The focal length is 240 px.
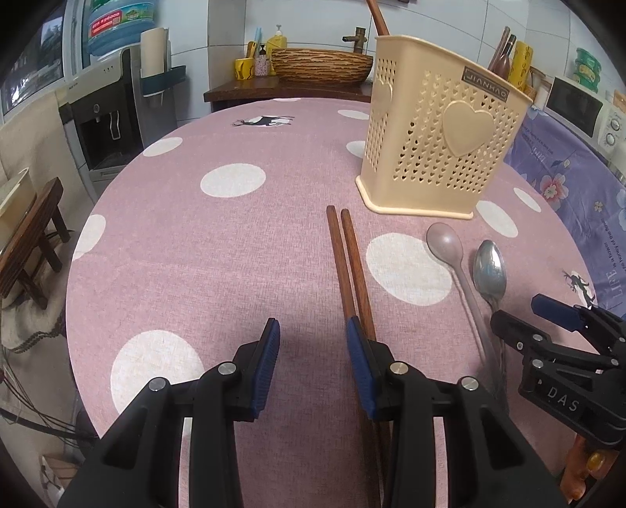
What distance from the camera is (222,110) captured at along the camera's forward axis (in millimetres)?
413

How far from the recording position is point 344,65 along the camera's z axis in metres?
0.583

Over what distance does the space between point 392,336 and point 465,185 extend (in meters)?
0.165

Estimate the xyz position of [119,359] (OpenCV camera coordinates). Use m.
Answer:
(-0.124, 0.062, 0.105)

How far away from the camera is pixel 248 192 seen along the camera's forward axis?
0.712ft

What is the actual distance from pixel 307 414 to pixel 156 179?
11.27 inches

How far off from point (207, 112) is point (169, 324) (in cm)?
91.5

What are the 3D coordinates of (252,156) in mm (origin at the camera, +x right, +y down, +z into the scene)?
(-76, -131, 268)

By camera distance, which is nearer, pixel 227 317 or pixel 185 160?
pixel 227 317

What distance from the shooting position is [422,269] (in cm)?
17.2

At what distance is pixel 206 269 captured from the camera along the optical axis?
0.516ft

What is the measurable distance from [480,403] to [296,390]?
90mm

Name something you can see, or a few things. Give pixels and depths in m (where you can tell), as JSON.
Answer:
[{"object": "wicker basin", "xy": [321, 65], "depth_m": 0.576}, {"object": "metal spoon", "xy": [488, 269], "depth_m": 0.157}, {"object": "clear plastic spoon", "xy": [444, 242]}, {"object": "water dispenser", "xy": [109, 109]}, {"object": "microwave", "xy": [578, 109]}, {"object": "wooden stool", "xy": [31, 234]}]

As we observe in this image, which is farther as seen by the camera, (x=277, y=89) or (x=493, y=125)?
(x=277, y=89)

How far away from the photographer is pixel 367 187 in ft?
0.719

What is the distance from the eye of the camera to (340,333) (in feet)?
0.446

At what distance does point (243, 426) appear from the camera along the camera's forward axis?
0.097 m

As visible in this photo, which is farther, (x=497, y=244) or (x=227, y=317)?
(x=497, y=244)
